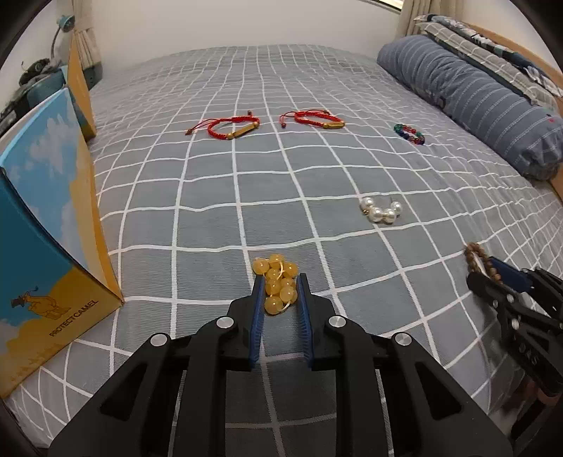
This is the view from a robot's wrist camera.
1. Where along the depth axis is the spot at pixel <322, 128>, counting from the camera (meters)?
0.254 m, roughly.
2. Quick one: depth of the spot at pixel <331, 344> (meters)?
Close to 0.068 m.
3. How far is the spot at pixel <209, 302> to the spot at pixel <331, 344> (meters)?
roughly 0.077 m
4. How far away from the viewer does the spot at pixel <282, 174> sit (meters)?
That's 0.187 m.
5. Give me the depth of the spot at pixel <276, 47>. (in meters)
Maybe 0.733 m.
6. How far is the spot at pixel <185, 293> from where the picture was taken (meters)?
0.118 m from the camera.
